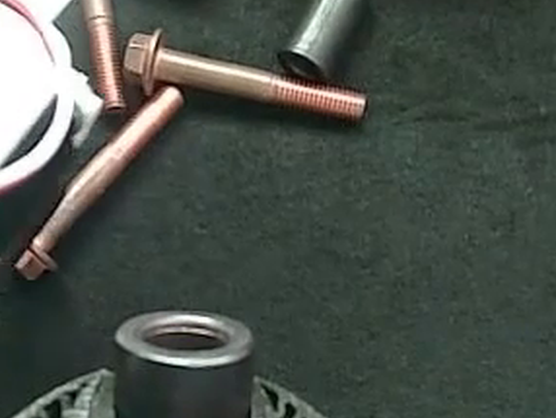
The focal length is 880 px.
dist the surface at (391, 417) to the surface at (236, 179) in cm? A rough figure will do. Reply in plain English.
I get 9 cm.

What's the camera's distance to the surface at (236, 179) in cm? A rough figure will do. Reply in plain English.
Estimated at 28 cm.

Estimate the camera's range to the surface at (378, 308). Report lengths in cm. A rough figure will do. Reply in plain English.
I'd say 26 cm.

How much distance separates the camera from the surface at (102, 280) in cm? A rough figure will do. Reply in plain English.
27 cm, roughly.

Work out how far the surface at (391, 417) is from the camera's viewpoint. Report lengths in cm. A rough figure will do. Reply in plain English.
Somewhere near 25 cm.

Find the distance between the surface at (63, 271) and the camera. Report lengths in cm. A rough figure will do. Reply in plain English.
It's roughly 27 cm from the lens.

